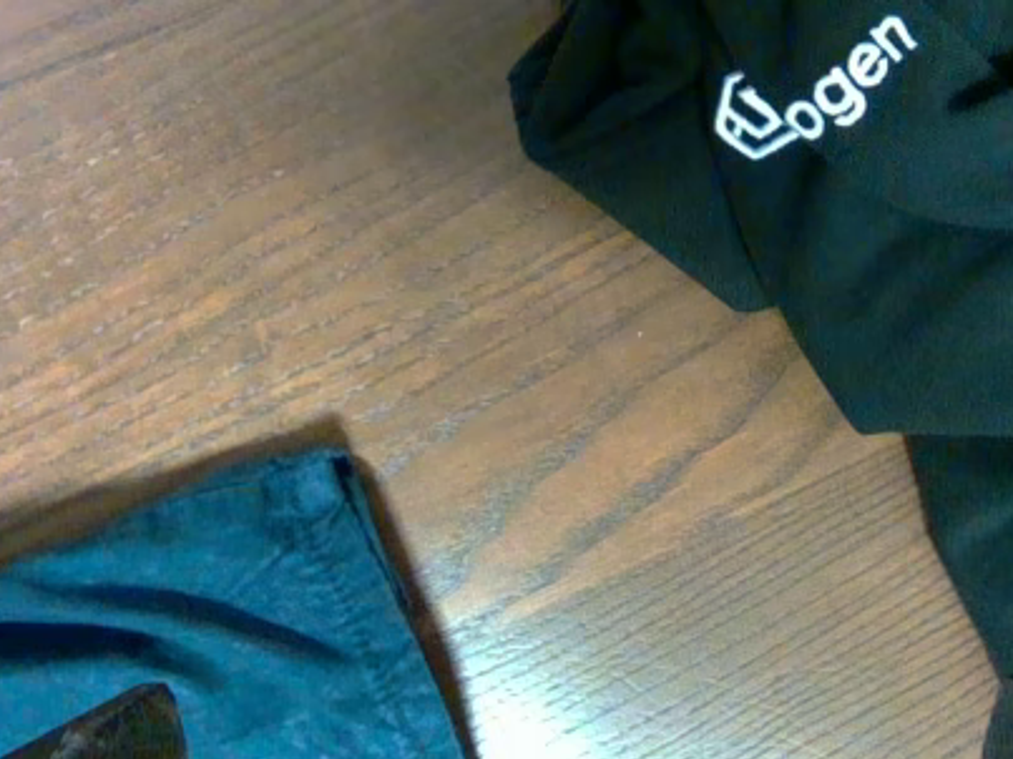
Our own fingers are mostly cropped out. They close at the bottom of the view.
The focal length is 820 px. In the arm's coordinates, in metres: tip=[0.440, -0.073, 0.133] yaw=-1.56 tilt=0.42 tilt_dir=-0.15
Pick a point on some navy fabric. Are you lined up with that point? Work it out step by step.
Navy fabric: at (229, 599)
Going straight down, the gripper lands at: (545, 563)
Offset right in the picture: about -0.089 m
Offset up in the picture: about -0.009 m
Picture right, in the arm's axes = (cos(yaw), sin(yaw)) = (cos(-1.56), sin(-1.56)) = (0.011, -1.000)
Picture up, in the arm's axes = (-sin(yaw), cos(yaw)) = (1.000, 0.011)
Move = offset right * picture right + offset up * picture up = -0.089 * (0.011, -1.000) + (-0.009) * (1.000, 0.011) = (-0.010, 0.089) m
New position = tip + move = (0.440, -0.073) + (-0.010, 0.089) = (0.430, 0.016) m
Distance to move = sqrt((-0.010)^2 + 0.089^2) = 0.090 m
Lined up (within 0.02 m)? 0.090 >= 0.02, so no
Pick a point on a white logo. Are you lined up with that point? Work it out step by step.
White logo: at (755, 129)
Going straight down, the gripper lands at: (545, 563)
Offset right in the picture: about 0.051 m
Offset up in the picture: about 0.112 m
Picture right, in the arm's axes = (cos(yaw), sin(yaw)) = (cos(-1.56), sin(-1.56)) = (0.011, -1.000)
Picture up, in the arm's axes = (-sin(yaw), cos(yaw)) = (1.000, 0.011)
Move = offset right * picture right + offset up * picture up = 0.051 * (0.011, -1.000) + 0.112 * (1.000, 0.011) = (0.113, -0.050) m
New position = tip + move = (0.440, -0.073) + (0.113, -0.050) = (0.553, -0.123) m
Distance to move = sqrt(0.113^2 + (-0.050)^2) = 0.124 m
Lined up (within 0.02 m)? 0.124 >= 0.02, so no
